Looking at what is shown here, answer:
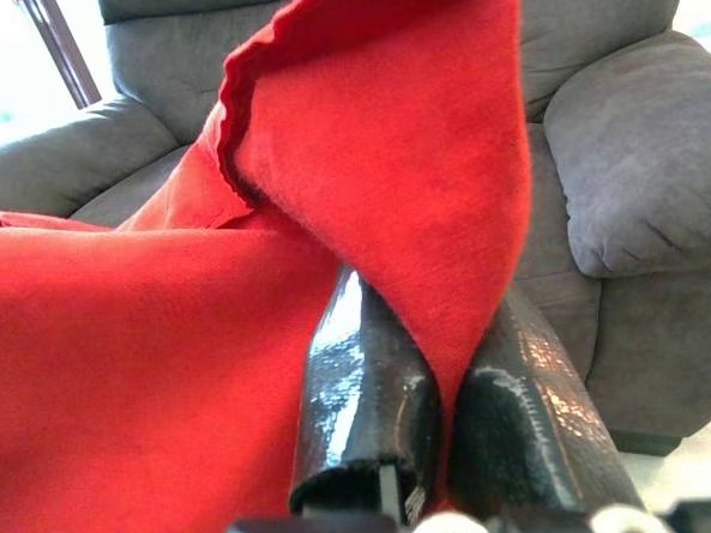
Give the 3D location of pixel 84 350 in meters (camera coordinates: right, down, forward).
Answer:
(-0.048, 0.015, 0.085)

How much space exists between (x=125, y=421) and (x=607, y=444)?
7.8 centimetres

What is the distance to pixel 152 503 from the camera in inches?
3.34

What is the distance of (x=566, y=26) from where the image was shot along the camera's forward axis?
3.016 ft

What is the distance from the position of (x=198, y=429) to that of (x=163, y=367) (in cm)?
1.3

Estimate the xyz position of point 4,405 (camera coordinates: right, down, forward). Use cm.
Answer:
(-6.2, 2.5, 8.6)

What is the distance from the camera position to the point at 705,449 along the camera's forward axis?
2.796ft

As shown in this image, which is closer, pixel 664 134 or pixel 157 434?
pixel 157 434

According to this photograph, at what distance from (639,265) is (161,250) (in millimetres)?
591

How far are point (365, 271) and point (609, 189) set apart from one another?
24.40 inches

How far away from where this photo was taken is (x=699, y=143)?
55.3 centimetres

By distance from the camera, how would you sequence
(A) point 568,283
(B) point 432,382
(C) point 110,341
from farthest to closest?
(A) point 568,283 → (C) point 110,341 → (B) point 432,382

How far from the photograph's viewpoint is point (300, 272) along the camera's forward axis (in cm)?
8.6

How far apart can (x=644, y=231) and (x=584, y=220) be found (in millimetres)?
80

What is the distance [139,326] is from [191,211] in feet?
0.090

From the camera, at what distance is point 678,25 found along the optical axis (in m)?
0.954

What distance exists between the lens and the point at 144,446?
87 mm

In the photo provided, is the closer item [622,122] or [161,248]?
[161,248]

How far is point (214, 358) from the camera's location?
8.6cm

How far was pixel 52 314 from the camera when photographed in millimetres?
85

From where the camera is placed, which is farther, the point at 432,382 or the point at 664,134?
the point at 664,134

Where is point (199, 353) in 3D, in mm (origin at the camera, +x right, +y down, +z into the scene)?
(-28, 15, 86)

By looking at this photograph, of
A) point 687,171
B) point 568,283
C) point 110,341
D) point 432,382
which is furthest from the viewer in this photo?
point 568,283
